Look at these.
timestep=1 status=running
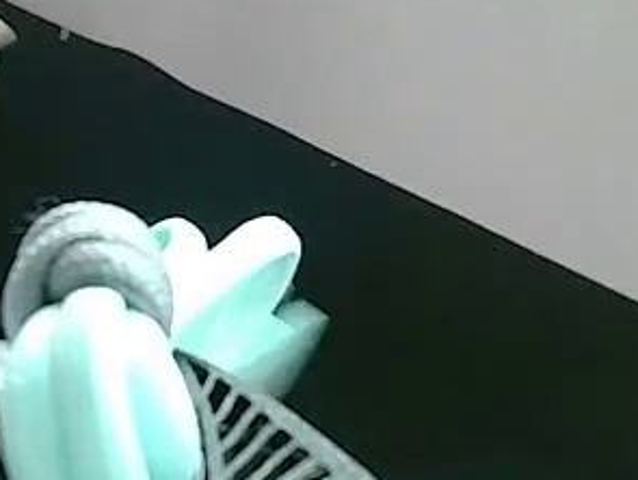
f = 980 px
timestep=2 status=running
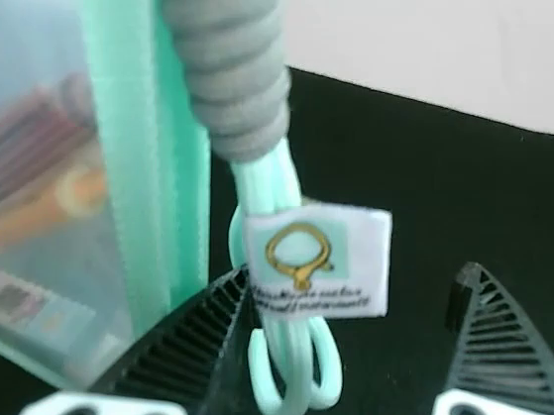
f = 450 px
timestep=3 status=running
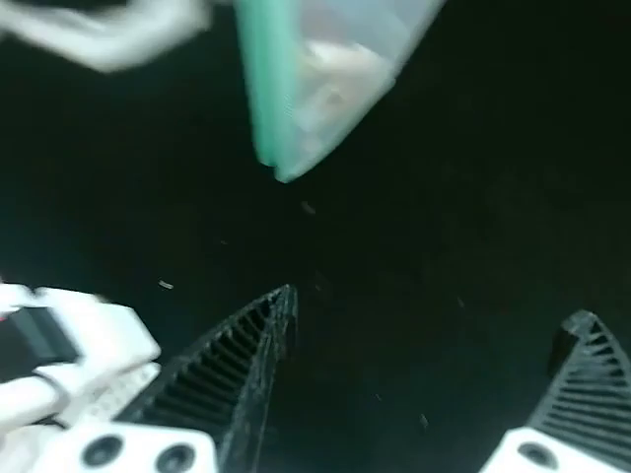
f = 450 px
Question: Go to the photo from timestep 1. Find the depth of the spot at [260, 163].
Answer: 55 centimeters

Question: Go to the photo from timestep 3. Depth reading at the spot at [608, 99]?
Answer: 35 centimeters

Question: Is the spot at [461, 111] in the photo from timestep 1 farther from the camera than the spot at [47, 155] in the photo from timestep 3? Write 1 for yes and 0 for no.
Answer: 1

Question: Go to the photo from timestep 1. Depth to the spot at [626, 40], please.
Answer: 44 centimeters

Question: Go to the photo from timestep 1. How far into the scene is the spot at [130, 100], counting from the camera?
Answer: 57 centimeters

